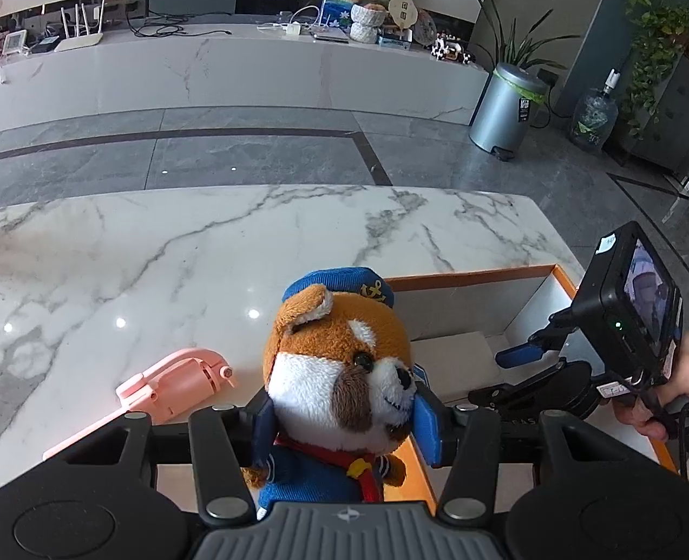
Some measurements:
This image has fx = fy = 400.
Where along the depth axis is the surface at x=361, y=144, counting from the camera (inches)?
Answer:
57.7 inches
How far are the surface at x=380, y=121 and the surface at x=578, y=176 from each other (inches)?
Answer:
42.7 inches
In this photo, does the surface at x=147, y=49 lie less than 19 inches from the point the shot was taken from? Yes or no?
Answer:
no
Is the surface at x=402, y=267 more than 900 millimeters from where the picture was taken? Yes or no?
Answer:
no
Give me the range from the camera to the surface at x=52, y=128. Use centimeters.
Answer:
122.8 centimeters
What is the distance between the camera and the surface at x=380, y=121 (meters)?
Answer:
1.639 meters
